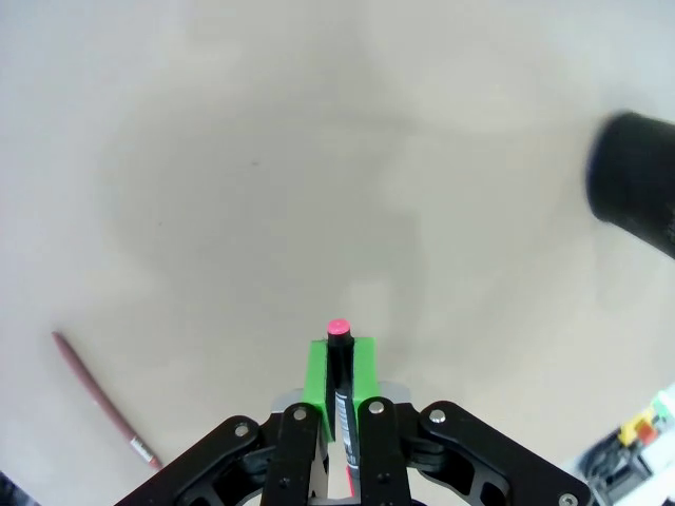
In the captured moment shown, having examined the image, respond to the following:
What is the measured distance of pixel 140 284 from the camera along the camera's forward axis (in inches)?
7.54

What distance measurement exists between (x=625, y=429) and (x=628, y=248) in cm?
56.1

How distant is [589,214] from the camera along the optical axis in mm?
218

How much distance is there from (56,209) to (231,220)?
102mm

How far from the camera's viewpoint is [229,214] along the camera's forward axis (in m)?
0.184

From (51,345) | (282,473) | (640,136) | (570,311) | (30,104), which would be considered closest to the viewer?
(282,473)

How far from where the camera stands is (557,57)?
0.555 feet

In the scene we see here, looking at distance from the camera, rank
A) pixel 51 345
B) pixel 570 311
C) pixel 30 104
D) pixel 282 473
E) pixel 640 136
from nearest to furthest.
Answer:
pixel 282 473
pixel 30 104
pixel 640 136
pixel 51 345
pixel 570 311

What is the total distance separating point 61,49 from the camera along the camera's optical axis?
0.430 feet

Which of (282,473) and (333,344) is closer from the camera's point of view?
(282,473)

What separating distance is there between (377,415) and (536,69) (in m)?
0.190

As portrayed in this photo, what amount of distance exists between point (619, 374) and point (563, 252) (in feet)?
0.666

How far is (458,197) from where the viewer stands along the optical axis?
7.82 inches

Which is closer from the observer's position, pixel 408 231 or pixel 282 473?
pixel 282 473

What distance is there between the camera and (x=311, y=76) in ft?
0.529

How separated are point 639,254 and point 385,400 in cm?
26.9

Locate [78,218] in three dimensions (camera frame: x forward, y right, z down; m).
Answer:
(0.170, -0.141, -0.022)

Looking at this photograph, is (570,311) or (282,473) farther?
(570,311)

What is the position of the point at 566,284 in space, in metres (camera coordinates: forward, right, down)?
(0.240, 0.161, 0.017)

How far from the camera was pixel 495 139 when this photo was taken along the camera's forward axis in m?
0.187

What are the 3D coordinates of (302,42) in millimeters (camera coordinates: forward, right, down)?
(153, -18, -99)

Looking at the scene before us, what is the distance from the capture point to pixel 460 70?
6.63 inches

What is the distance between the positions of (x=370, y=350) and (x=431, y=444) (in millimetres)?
48
